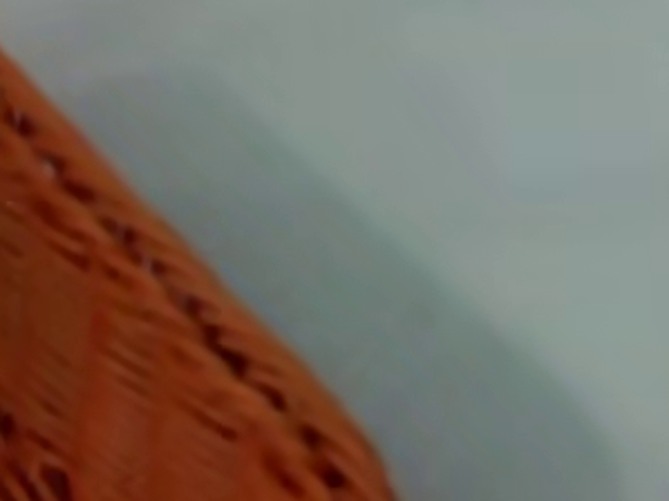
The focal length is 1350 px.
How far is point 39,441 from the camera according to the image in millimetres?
384

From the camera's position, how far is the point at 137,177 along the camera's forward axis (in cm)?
46.7

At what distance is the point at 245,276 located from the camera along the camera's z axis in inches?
17.28

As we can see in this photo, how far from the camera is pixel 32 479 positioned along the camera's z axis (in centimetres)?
38.1
